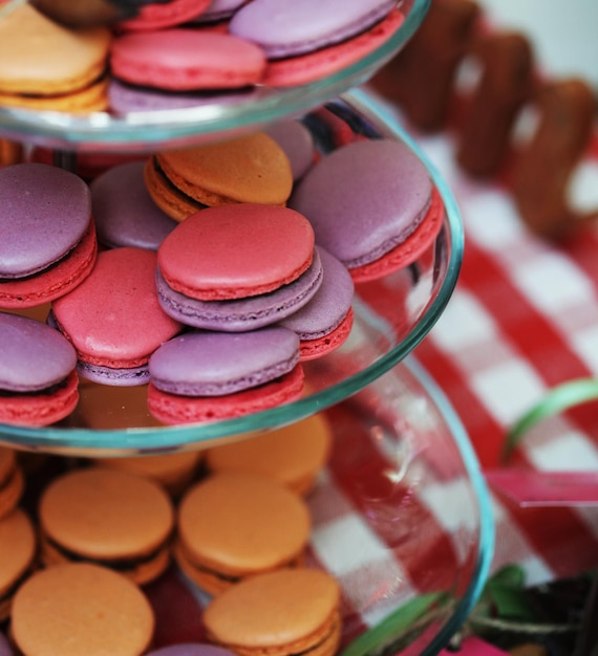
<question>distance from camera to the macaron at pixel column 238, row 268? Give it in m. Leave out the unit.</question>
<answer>0.391</answer>
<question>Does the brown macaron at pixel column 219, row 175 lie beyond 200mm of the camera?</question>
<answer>Yes.</answer>
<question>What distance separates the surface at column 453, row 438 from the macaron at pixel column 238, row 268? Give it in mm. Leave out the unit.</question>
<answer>151</answer>
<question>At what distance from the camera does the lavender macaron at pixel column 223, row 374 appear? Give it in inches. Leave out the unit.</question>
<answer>15.0</answer>
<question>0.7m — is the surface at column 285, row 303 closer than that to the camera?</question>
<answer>Yes.</answer>
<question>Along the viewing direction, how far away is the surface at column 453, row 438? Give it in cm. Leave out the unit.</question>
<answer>51.1</answer>
